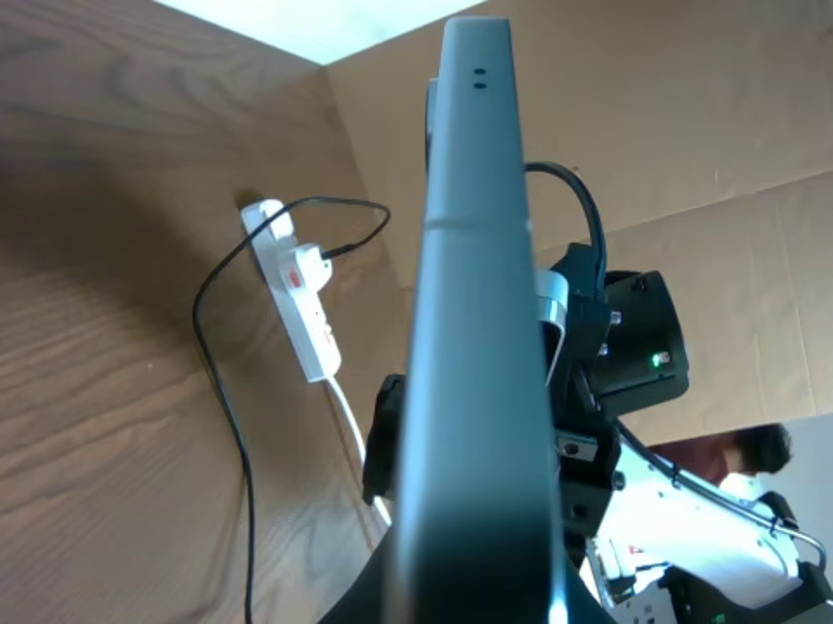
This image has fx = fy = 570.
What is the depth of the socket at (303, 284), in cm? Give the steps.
Physical size ≈ 20.5 cm
Opposite edges: (268, 199), (338, 369)
Size in pixels = √((338 − 268)² + (369 − 199)²) = 184 px
Distance = focal length × physical size ÷ size in pixels = 570 × 20.5 ÷ 184 = 63.5 cm
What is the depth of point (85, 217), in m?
0.397
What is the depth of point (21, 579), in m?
0.295
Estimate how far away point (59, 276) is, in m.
0.363
